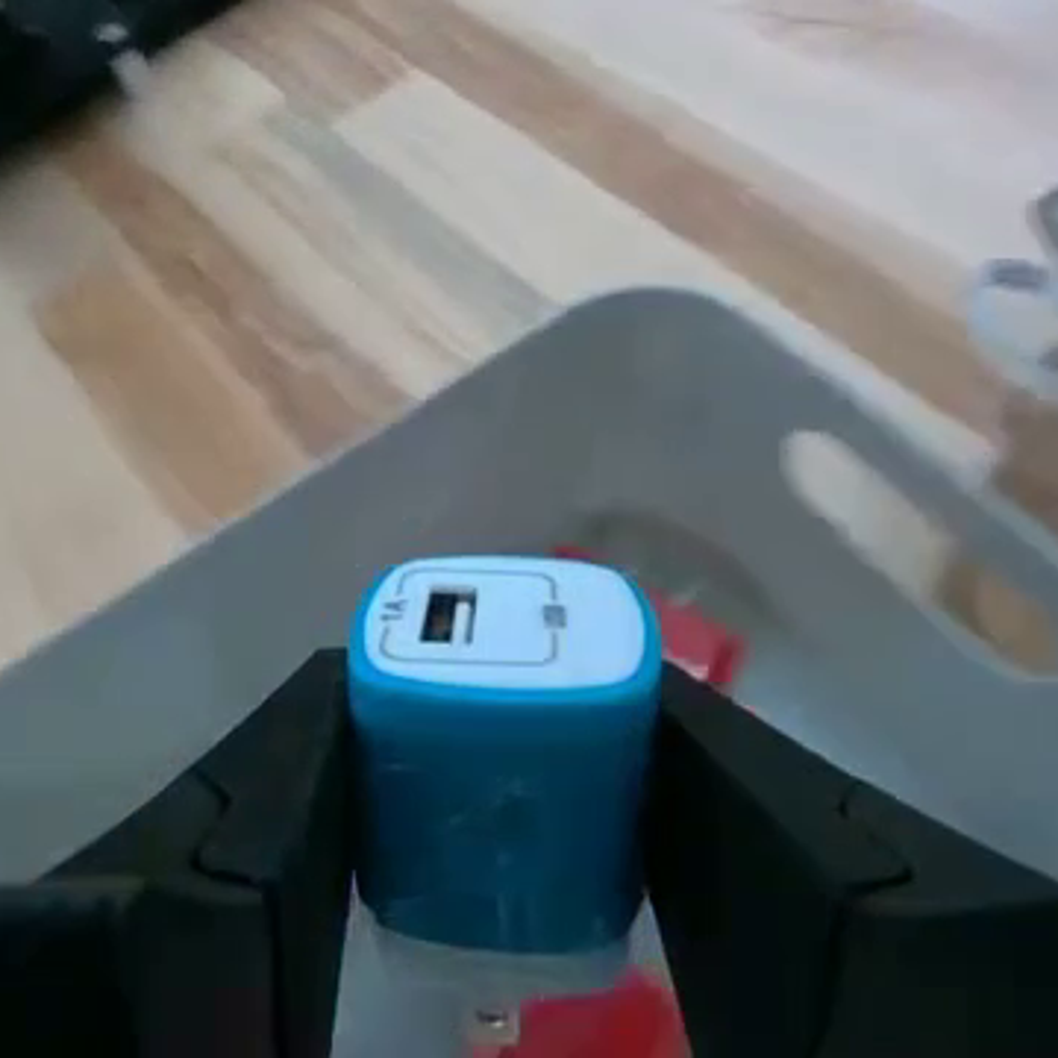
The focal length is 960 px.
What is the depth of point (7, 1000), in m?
0.036
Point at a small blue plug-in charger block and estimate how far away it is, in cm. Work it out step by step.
Pixel: (504, 645)
Edges: (488, 950), (510, 556)
Size in the image = √((510 − 488)² + (950 − 556)²) = 395 px
True size ≈ 3.7 cm
Distance = focal length × true size ÷ size in the image = 960 × 3.7 ÷ 395 = 9.0 cm
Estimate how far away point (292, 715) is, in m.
0.088
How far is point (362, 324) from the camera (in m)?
0.309
